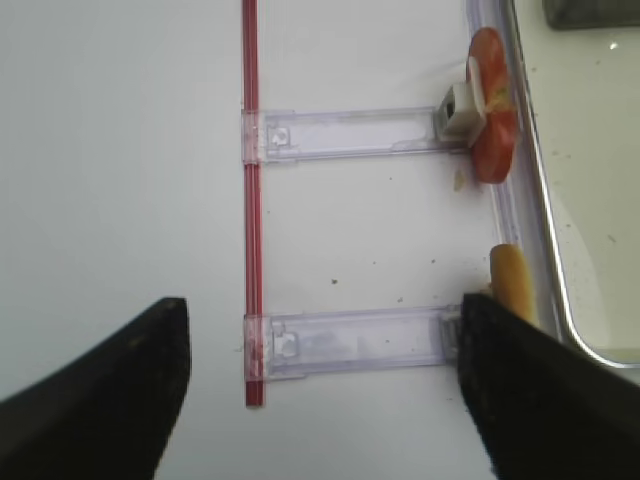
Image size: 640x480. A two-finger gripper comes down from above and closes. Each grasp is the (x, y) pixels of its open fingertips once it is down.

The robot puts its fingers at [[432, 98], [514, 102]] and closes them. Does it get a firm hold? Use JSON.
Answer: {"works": true}

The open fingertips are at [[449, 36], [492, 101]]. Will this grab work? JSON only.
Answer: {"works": false, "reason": "finger_hits_object"}

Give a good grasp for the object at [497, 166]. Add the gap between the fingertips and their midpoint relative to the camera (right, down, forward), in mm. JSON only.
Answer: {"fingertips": [[422, 115], [525, 112]], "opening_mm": 64, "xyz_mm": [95, -64, 306]}

